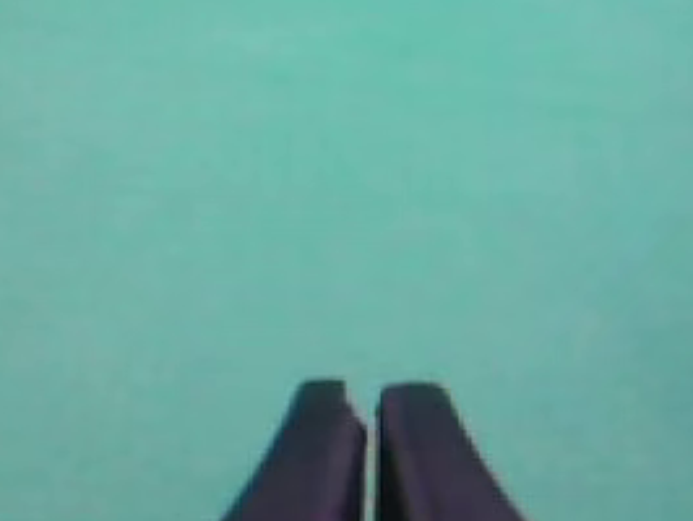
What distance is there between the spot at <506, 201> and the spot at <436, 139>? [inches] Approximately 1.2 in.
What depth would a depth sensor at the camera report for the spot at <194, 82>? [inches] Approximately 15.1 in.
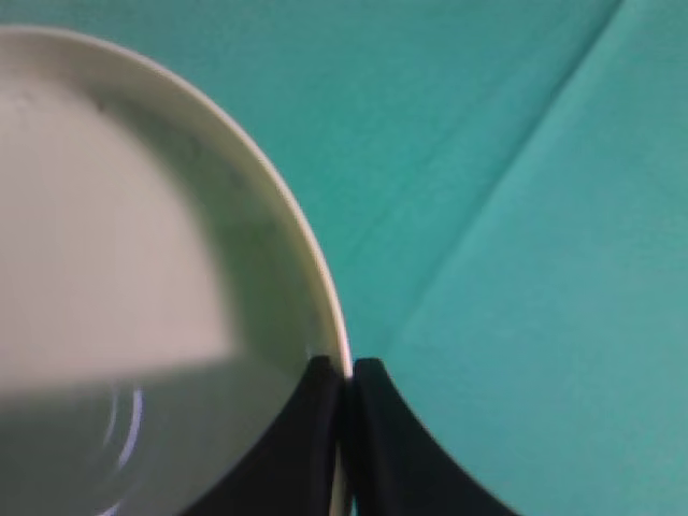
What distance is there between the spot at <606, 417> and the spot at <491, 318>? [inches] Approximately 2.6 in.
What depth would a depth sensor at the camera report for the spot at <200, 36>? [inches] Approximately 8.6 in.
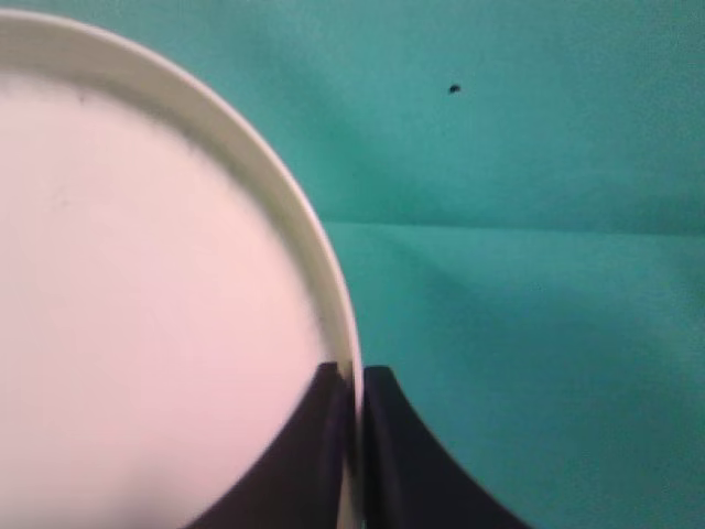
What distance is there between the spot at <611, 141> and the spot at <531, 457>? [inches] Approximately 4.4 in.
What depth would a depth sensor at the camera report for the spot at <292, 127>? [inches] Approximately 7.0 in.
